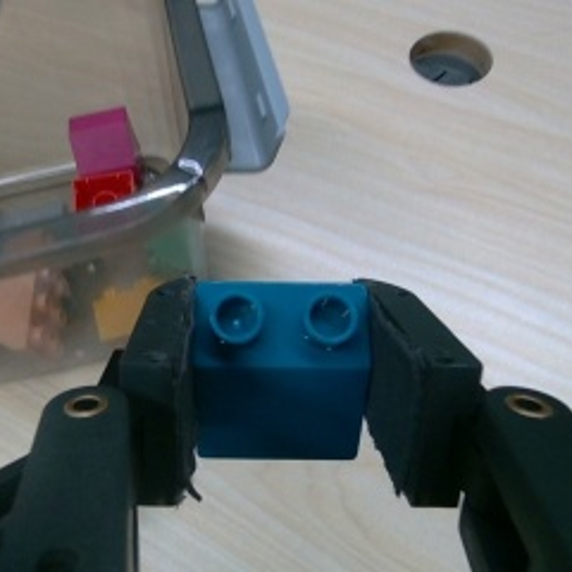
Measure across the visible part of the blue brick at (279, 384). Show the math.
Real span ~ 3.2 cm
Edges: (278, 455), (282, 284)
Span in the image = sqrt((282 - 278)**2 + (455 - 284)**2) = 171 px
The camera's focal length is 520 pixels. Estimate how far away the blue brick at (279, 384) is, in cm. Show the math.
Distance from the camera = focal length * real span / span in the image = 520 * 3.2 / 171 = 9.7 cm
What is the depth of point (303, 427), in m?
0.094
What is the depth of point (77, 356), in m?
0.233
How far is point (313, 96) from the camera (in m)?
0.318
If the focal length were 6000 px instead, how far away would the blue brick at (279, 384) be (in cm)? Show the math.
Distance from the camera = focal length * real span / span in the image = 6000 * 3.2 / 171 = 112.3 cm
